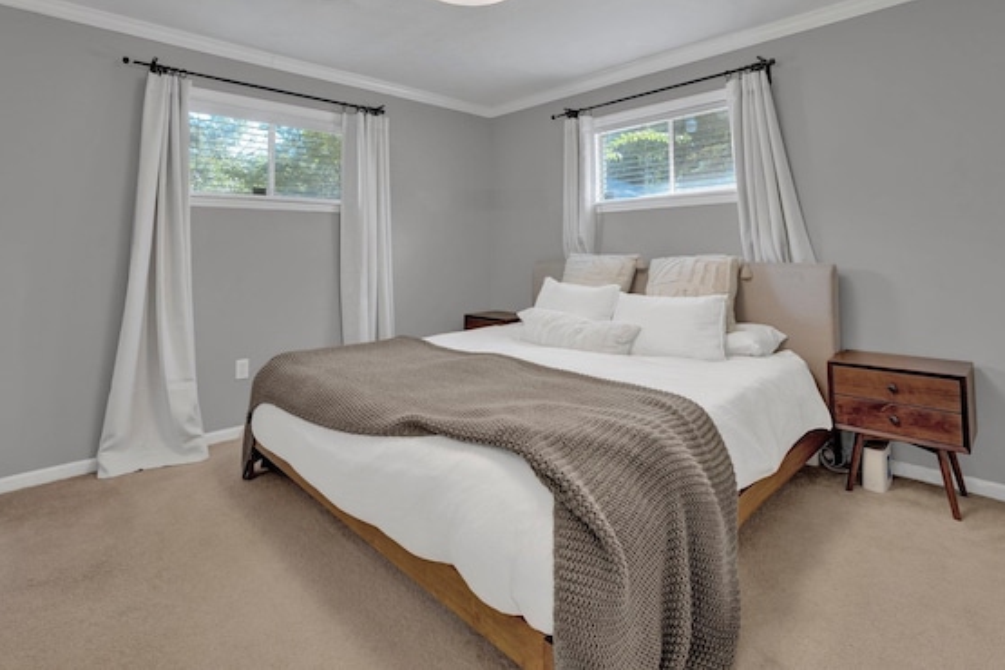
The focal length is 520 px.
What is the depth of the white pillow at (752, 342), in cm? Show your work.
Opposite edges: (726, 338), (786, 340)
Actual span: about 29.9 cm
Span in the image = sqrt((786 - 726)^2 + (340 - 338)^2) = 60 px
Distance = focal length * actual span / span in the image = 520 * 29.9 / 60 = 259.1 cm
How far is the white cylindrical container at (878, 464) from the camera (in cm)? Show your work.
Opposite edges: (877, 441), (876, 493)
Actual span: about 24.3 cm
Span in the image = sqrt((877 - 876)^2 + (493 - 441)^2) = 52 px
Distance = focal length * actual span / span in the image = 520 * 24.3 / 52 = 243.0 cm
